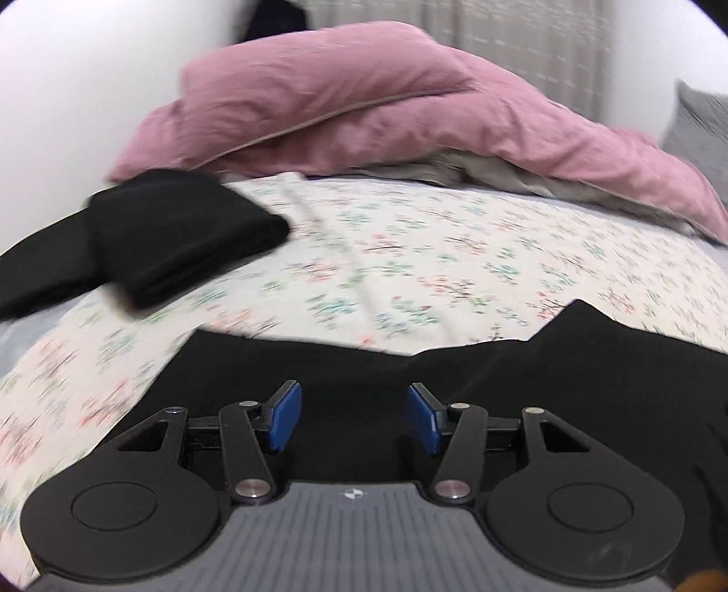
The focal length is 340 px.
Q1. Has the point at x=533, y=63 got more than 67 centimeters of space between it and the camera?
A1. yes

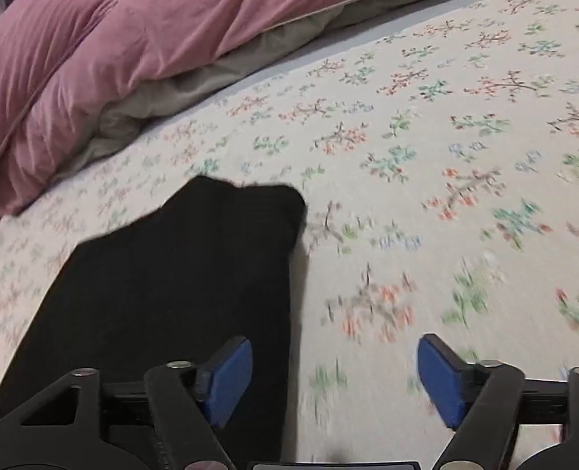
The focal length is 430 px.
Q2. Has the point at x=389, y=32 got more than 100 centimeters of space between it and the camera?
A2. no

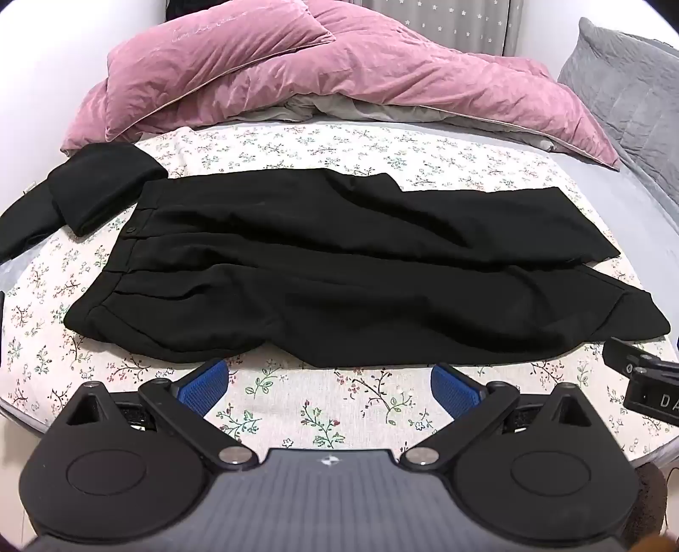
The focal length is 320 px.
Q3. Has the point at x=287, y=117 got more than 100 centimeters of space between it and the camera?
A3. no

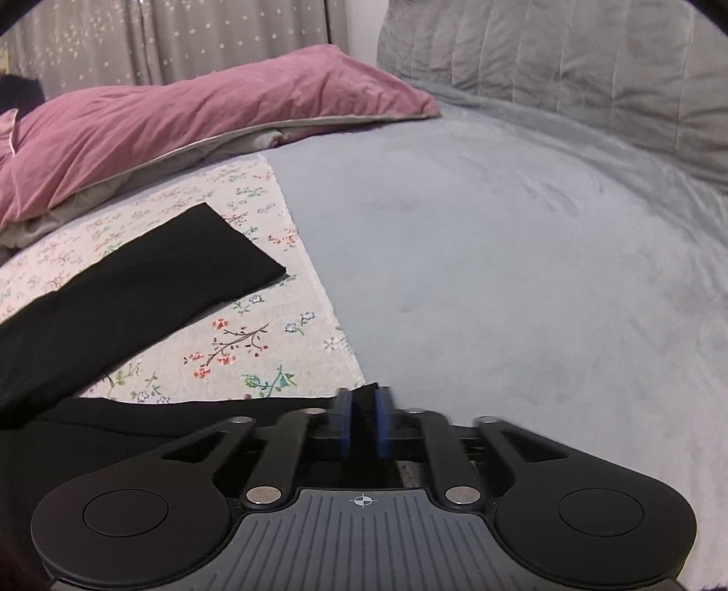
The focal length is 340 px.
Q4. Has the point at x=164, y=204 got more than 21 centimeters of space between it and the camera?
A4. yes

